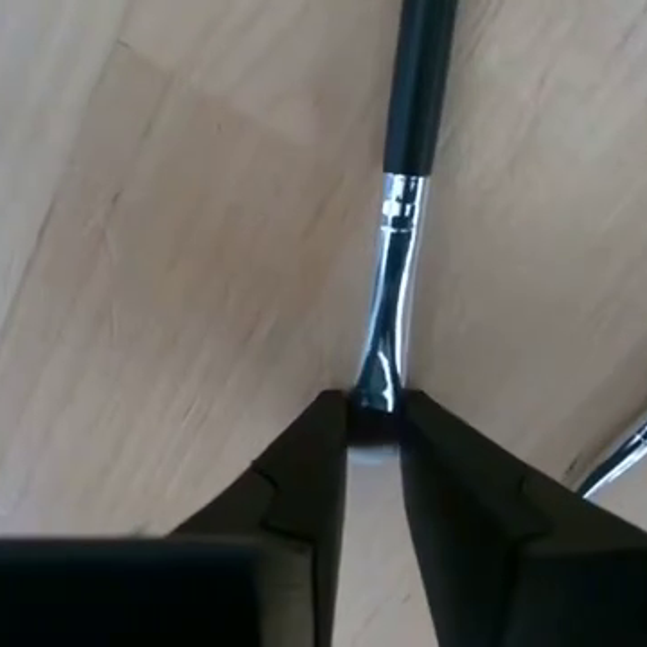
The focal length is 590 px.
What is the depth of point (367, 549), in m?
0.10
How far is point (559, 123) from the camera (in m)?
0.08
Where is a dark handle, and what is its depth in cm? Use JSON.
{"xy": [426, 65], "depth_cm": 7.1}
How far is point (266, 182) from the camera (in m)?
0.08
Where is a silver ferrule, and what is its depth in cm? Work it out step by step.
Pixel: (380, 387)
Edge pixels: (376, 409), (409, 177)
Apparent size = √((409 - 376)² + (409 - 177)²) = 234 px
Real size ≈ 3.6 cm
Depth = focal length × real size / apparent size = 590 × 3.6 / 234 = 9.1 cm
